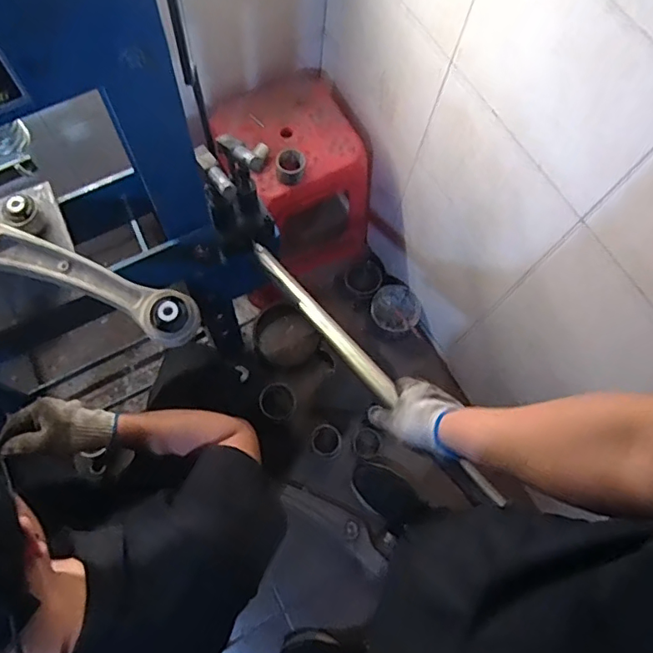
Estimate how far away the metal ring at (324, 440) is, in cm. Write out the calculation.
Edge pixels: (325, 423), (325, 457)
True span ≈ 8.0 cm
Span in pixels = 457 - 423 = 34 px
Focal length ≈ 540 px
Distance = focal length · true span / span in pixels = 540 · 8.0 / 34 = 127.1 cm
